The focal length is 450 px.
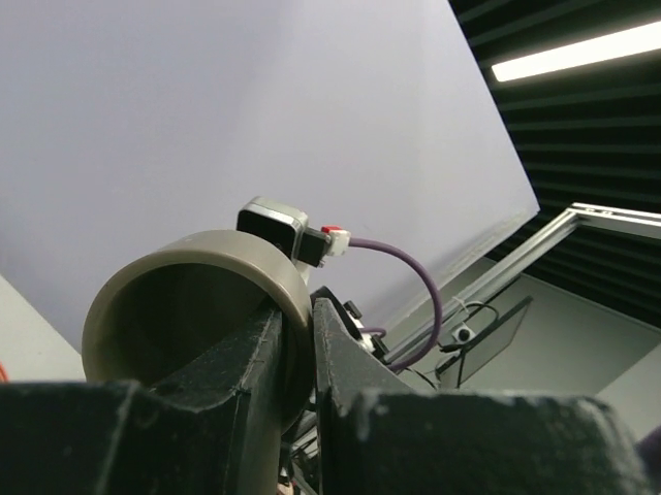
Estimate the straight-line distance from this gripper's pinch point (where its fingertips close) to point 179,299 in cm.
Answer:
4.8

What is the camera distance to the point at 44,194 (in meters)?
0.705

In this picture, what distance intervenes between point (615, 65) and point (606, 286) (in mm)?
1924

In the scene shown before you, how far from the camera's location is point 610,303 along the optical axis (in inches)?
146.69

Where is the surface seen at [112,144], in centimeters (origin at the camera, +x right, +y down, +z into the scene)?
(-35.9, -16.8, 72.0)

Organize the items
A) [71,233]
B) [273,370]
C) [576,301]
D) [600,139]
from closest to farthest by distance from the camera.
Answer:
[273,370]
[71,233]
[600,139]
[576,301]

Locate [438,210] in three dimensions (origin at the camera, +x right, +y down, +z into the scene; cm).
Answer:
(21.6, -7.3, 90.9)

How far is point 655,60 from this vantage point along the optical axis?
91.58 inches

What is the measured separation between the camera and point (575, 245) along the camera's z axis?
371.1 cm

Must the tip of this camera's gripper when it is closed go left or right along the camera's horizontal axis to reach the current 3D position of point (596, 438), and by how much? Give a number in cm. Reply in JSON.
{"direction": "right", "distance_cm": 2.9}

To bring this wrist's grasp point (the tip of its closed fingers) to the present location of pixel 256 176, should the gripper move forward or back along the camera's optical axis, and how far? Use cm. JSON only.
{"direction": "forward", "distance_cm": 64.6}

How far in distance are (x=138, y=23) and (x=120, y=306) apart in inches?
28.36

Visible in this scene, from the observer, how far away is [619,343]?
11.379 ft

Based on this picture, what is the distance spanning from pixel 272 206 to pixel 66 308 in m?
0.621

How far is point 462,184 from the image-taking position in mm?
913

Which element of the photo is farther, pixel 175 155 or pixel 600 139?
pixel 600 139

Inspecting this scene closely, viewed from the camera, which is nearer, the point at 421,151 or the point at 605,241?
the point at 421,151

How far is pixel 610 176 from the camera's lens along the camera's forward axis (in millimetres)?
3001

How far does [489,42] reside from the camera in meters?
2.986

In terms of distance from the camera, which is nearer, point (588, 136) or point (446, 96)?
point (446, 96)

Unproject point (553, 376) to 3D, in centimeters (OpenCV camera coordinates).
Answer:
(171.1, 99.9, 346.4)

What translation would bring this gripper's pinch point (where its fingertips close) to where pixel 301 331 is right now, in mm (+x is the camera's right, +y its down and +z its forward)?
(2, 5, -24)

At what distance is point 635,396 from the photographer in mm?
2965

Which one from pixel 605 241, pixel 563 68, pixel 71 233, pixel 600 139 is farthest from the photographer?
pixel 605 241

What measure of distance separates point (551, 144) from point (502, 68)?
0.712 m

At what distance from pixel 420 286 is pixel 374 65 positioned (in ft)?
1.481

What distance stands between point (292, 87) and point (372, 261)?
36.7cm
